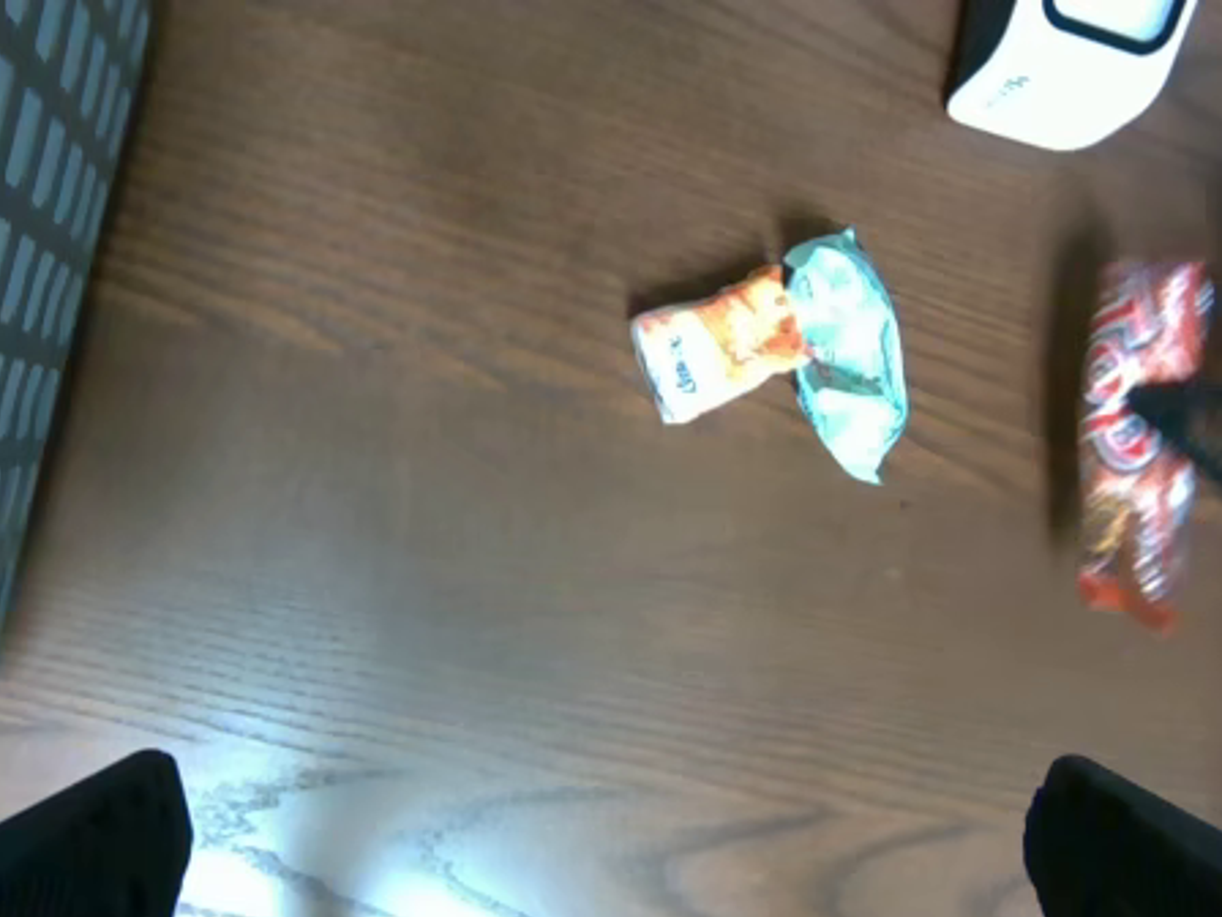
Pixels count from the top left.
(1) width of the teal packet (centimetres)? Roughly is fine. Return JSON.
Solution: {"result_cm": 4}
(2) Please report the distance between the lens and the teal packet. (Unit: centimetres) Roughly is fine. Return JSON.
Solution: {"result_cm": 41}
